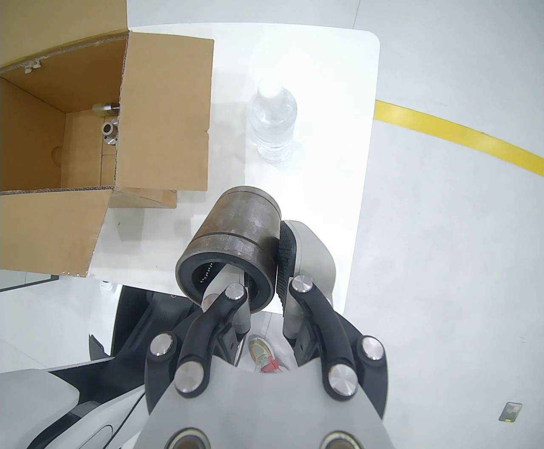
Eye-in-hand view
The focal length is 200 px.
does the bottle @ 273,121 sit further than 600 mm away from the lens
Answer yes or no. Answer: no
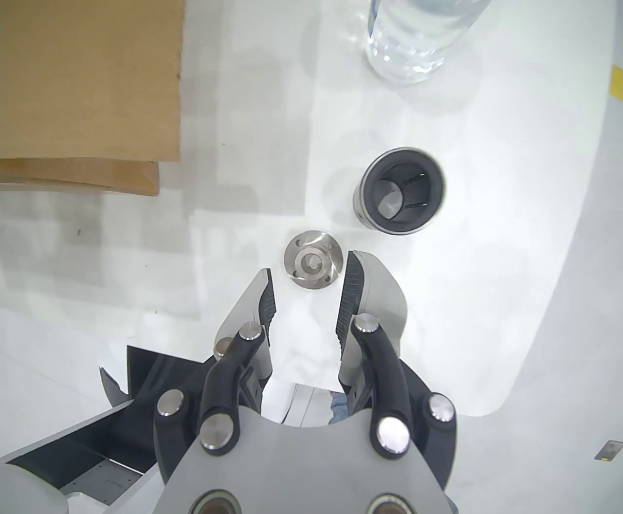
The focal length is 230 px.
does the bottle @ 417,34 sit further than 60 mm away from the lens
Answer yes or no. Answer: yes
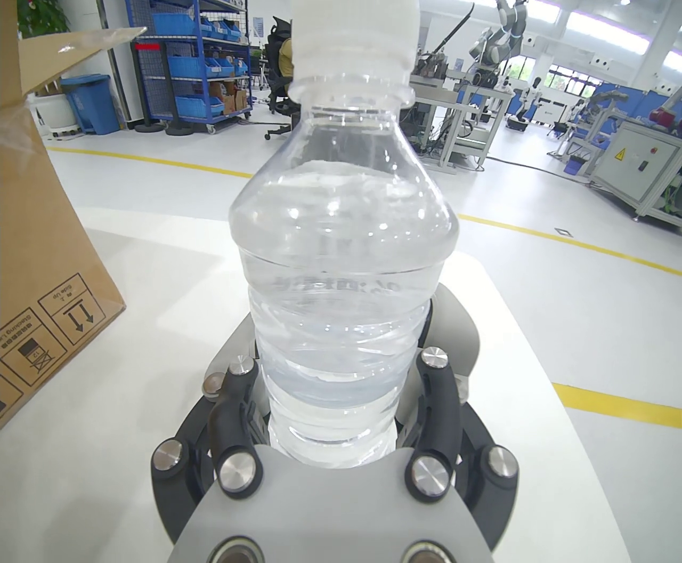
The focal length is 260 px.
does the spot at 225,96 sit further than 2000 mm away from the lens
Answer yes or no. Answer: yes
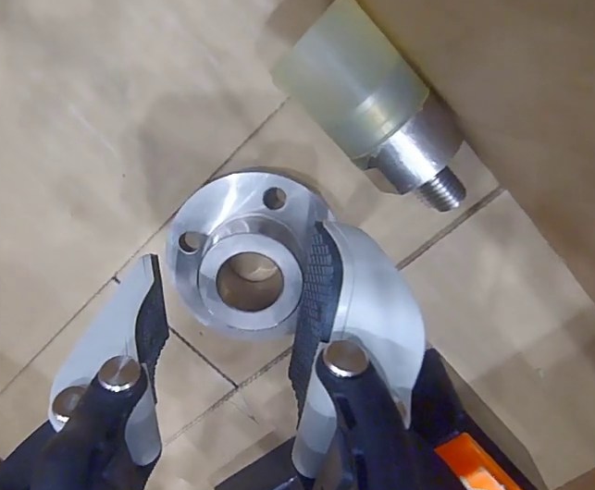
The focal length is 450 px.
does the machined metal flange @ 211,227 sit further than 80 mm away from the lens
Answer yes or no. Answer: yes
